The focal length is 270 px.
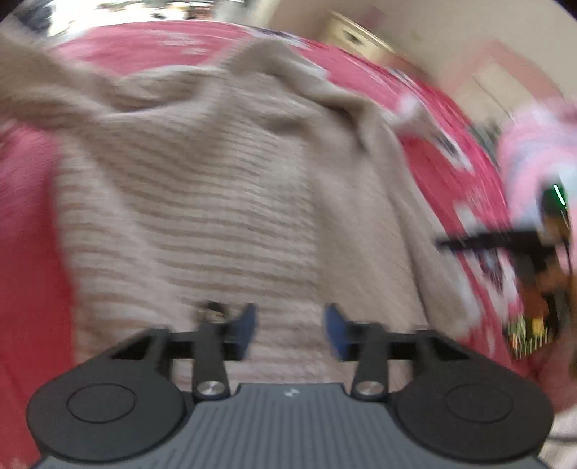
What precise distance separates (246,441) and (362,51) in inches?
62.29

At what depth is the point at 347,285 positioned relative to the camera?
0.804 ft

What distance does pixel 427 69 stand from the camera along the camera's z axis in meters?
1.22

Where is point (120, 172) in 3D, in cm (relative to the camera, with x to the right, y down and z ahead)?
(-14.8, -6.1, 19.2)

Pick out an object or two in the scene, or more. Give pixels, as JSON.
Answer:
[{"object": "beige knit sweater", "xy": [224, 188]}, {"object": "red floral bedspread", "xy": [29, 217]}]

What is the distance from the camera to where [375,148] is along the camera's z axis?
0.37m

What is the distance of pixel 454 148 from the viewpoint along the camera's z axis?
2.174 ft

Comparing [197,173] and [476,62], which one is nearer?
[197,173]

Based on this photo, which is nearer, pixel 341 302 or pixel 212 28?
pixel 341 302

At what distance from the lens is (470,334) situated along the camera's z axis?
288mm

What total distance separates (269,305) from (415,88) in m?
1.07

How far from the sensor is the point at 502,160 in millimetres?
737

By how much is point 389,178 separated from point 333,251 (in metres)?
0.17

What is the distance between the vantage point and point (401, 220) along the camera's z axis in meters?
0.32

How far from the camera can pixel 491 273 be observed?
1.288ft

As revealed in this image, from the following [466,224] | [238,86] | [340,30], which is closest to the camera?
[238,86]

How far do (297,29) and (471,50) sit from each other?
1077mm

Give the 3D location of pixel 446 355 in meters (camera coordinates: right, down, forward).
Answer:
(0.052, 0.038, 0.074)
